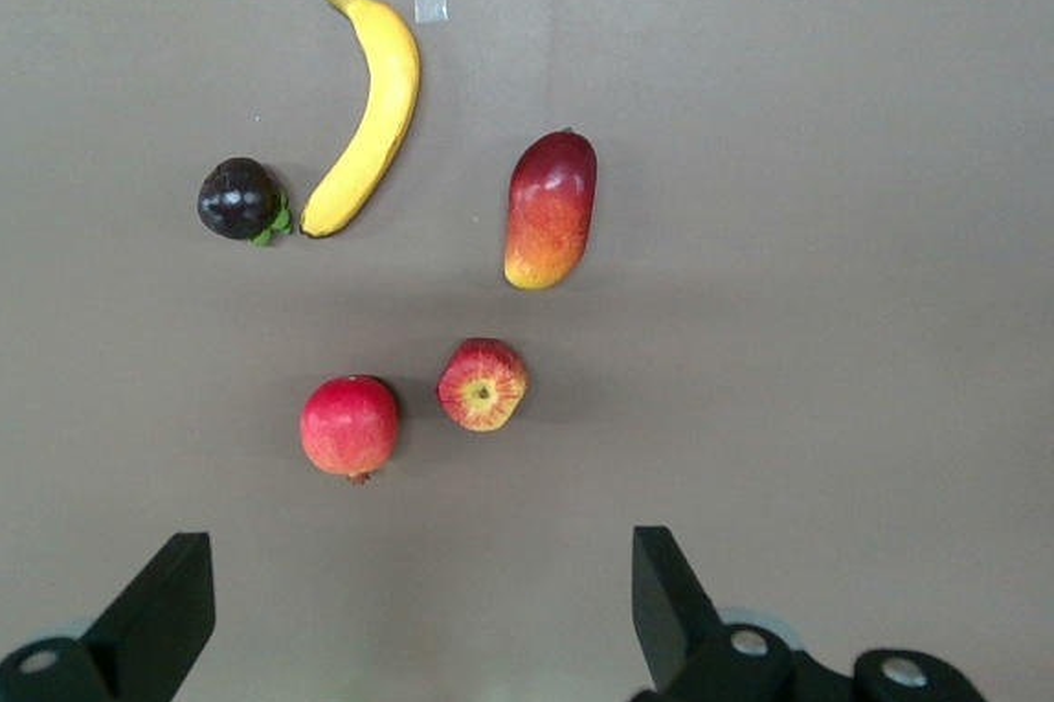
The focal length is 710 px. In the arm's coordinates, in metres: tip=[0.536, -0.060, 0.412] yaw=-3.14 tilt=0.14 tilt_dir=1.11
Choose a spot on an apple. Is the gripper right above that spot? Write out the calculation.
Apple: at (482, 386)
Going straight down, the gripper lands at: (491, 242)
Offset right in the picture ≈ -0.007 m
Offset up in the picture ≈ -0.101 m
Picture right, in the arm's axes = (cos(yaw), sin(yaw)) = (cos(-3.14), sin(-3.14)) = (-1.000, -0.002)
Picture up, in the arm's axes = (-sin(yaw), cos(yaw)) = (0.002, -1.000)
Move = offset right * picture right + offset up * picture up = -0.007 * (-1.000, -0.002) + (-0.101) * (0.002, -1.000) = (0.007, 0.101) m
Goal = tip + move = (0.536, -0.060) + (0.007, 0.101) = (0.543, 0.041) m
Distance to move = sqrt(0.007^2 + 0.101^2) = 0.101 m
Lined up (within 0.02 m)? 0.101 >= 0.02, so no
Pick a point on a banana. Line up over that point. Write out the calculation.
Banana: at (370, 113)
Going straight down, the gripper lands at: (491, 242)
Offset right in the picture ≈ -0.088 m
Offset up in the picture ≈ 0.104 m
Picture right, in the arm's axes = (cos(yaw), sin(yaw)) = (cos(-3.14), sin(-3.14)) = (-1.000, -0.002)
Picture up, in the arm's axes = (-sin(yaw), cos(yaw)) = (0.002, -1.000)
Move = offset right * picture right + offset up * picture up = -0.088 * (-1.000, -0.002) + 0.104 * (0.002, -1.000) = (0.088, -0.104) m
Goal = tip + move = (0.536, -0.060) + (0.088, -0.104) = (0.624, -0.164) m
Distance to move = sqrt(0.088^2 + (-0.104)^2) = 0.136 m
Lined up to begin with (within 0.02 m)? 0.136 >= 0.02, so no
